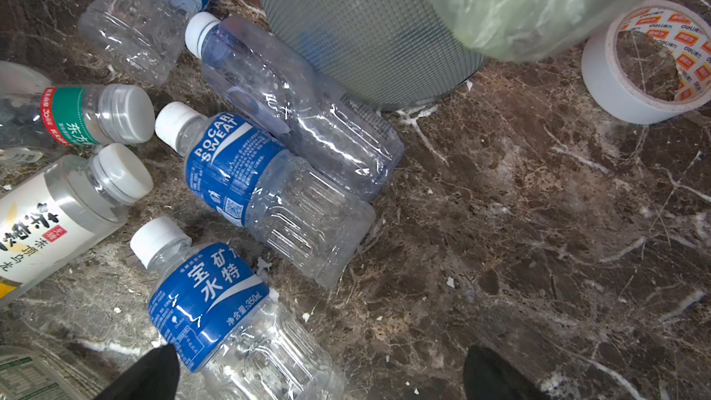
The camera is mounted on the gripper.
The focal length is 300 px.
<question>After rotating the image 180 degrees, does the tape roll appear to the left of the blue-labelled bottle @ (273, 379)?</question>
<answer>yes</answer>
<question>Should a rope on the tape roll be pulled rightwards to centre it in the frame?</question>
<answer>no</answer>
